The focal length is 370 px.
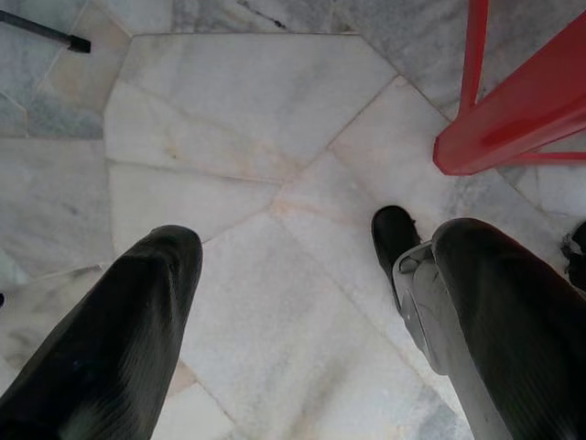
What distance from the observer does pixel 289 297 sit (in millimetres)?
659

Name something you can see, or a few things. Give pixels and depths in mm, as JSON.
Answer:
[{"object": "marble floor", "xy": [239, 156], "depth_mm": 663}]

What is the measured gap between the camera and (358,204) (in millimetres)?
636

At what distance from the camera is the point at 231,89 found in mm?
659

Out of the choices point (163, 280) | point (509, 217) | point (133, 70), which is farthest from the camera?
point (133, 70)

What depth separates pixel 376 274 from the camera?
63.5 centimetres

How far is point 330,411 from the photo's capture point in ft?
2.160

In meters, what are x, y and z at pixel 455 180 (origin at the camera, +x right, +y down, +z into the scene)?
(0.263, -0.065, 0.612)

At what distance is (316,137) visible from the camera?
2.102 feet

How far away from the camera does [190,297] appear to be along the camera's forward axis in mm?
94

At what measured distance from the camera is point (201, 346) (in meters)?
0.690

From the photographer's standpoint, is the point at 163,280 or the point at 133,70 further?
the point at 133,70

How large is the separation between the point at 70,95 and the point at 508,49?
78.0 centimetres

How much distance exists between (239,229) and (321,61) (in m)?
0.323

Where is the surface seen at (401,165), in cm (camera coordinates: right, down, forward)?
(17.6, -9.1, 62.3)

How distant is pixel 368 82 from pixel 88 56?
20.65 inches

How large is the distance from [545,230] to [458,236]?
0.622m

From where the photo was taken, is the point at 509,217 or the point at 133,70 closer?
the point at 509,217
